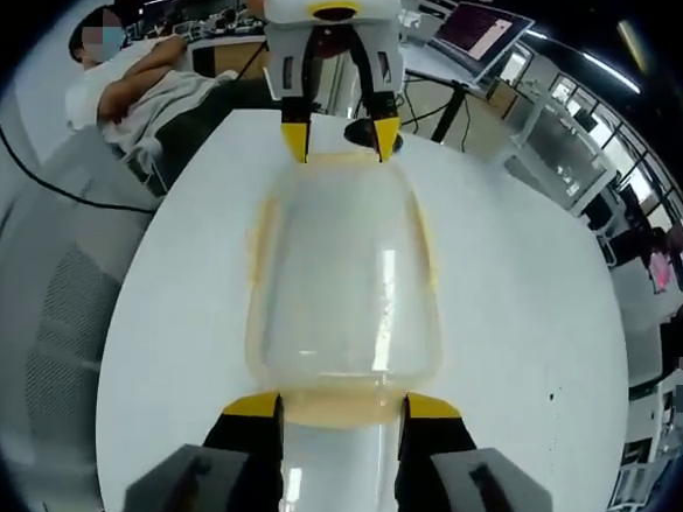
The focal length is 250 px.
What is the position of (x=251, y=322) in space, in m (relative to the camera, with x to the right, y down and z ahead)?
(-0.086, 0.063, 0.216)

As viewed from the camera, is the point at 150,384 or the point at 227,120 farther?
the point at 227,120

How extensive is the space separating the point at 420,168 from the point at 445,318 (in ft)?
0.870

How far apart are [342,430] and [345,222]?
19.9cm

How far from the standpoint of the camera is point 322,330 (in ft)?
0.582

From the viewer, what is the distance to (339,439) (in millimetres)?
174

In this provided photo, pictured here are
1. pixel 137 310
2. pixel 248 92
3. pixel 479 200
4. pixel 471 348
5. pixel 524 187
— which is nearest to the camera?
pixel 137 310

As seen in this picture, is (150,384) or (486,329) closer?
(150,384)

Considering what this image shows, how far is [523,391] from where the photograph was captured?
219 mm

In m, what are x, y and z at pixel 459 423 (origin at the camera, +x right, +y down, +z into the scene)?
(0.045, 0.062, 0.068)

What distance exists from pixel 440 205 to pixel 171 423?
1.447 ft

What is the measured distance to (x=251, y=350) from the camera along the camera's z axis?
202 millimetres

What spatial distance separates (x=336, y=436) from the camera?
0.175 metres

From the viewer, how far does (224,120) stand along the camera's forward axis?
1.278 ft

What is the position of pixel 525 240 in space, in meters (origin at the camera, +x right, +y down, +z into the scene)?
(0.346, -0.036, 0.367)

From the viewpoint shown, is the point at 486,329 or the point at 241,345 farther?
the point at 486,329

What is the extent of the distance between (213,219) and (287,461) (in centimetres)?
27.5

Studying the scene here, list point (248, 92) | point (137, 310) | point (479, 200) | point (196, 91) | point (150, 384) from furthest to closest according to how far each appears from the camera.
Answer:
1. point (248, 92)
2. point (196, 91)
3. point (479, 200)
4. point (137, 310)
5. point (150, 384)

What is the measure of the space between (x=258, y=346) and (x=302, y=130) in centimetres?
18.0

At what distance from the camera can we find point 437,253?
301 mm

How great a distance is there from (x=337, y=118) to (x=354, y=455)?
1.752 ft

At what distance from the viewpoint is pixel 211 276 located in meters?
0.232

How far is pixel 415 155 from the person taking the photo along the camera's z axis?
0.413m
